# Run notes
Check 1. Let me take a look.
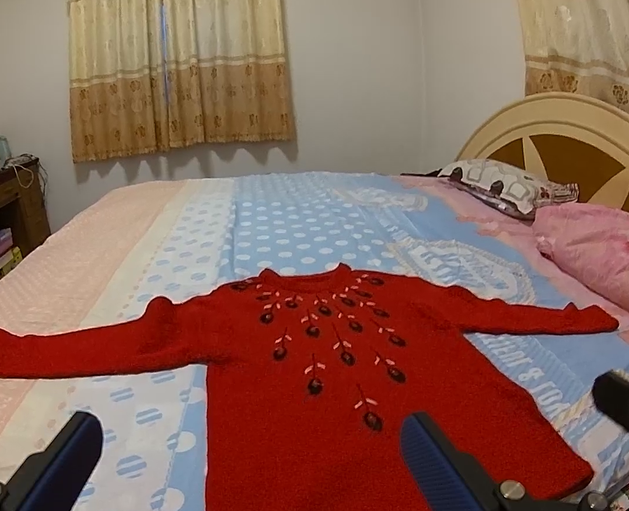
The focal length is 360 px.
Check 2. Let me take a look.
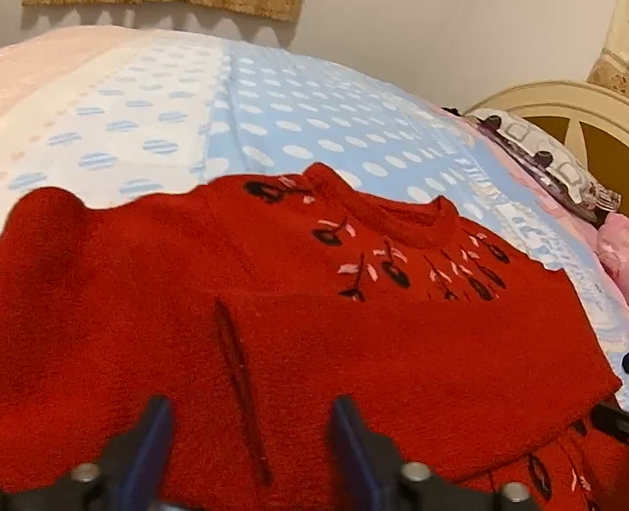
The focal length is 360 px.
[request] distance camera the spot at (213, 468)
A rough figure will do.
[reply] The spot at (213, 468) appears at a camera distance of 0.1 m.
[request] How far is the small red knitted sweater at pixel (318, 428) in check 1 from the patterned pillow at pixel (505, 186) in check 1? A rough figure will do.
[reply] Between the small red knitted sweater at pixel (318, 428) in check 1 and the patterned pillow at pixel (505, 186) in check 1, the distance is 1.2 m.
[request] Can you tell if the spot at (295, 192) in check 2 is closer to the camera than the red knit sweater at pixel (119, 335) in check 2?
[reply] No
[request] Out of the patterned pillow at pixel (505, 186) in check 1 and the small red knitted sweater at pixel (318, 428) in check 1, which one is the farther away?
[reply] Comparing the patterned pillow at pixel (505, 186) in check 1 with the small red knitted sweater at pixel (318, 428) in check 1, the object at greater depth is the patterned pillow.
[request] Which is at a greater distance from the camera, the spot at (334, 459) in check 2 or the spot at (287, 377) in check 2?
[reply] Between the spot at (334, 459) in check 2 and the spot at (287, 377) in check 2, the one lying at greater depth is the spot at (287, 377) in check 2.
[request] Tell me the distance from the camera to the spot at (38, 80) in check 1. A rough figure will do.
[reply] The spot at (38, 80) in check 1 lies at roughly 1.7 m from the camera.
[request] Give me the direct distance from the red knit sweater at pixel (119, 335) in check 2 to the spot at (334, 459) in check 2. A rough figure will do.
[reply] A string stretched from the red knit sweater at pixel (119, 335) in check 2 to the spot at (334, 459) in check 2 would measure 0.1 m.
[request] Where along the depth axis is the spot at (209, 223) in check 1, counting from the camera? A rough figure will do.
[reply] The camera's distance to the spot at (209, 223) in check 1 comes out to 0.9 m.
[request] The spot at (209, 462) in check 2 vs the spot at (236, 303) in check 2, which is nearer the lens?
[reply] Measured from the camera, the closer of the spot at (209, 462) in check 2 and the spot at (236, 303) in check 2 is the spot at (209, 462) in check 2.
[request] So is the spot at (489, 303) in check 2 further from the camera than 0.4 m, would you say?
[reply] No
